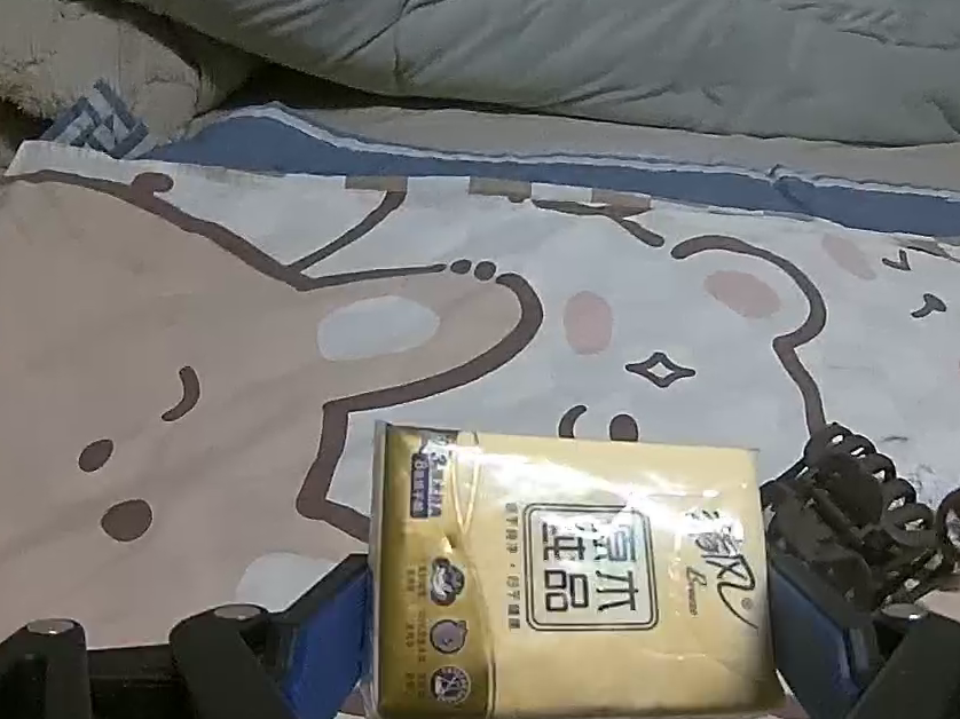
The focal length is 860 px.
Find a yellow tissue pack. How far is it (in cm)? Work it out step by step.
Location: (547, 578)
Opposite edges: (374, 577), (767, 586)
Size in the image = √((767 - 374)² + (586 - 577)²) = 393 px
Real size ≈ 6.5 cm
Depth = focal length · real size / size in the image = 860 · 6.5 / 393 = 14.2 cm
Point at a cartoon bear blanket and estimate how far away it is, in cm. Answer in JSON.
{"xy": [119, 418], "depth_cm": 38.0}
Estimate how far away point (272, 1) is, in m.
0.576
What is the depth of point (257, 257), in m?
0.479
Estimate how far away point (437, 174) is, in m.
0.563
